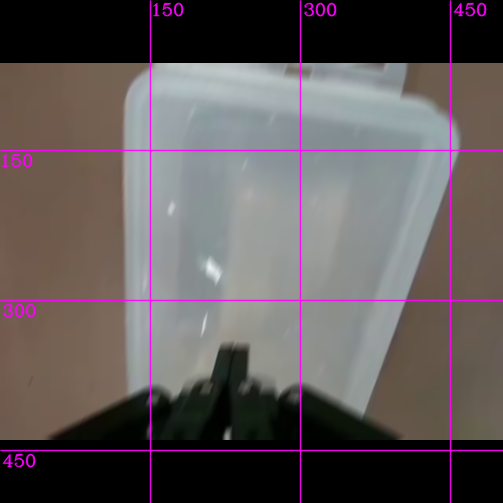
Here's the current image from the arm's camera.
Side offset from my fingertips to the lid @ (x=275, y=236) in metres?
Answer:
right 0.028
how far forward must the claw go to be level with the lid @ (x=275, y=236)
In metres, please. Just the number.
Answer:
0.114
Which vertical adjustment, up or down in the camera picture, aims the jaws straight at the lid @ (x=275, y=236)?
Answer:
up
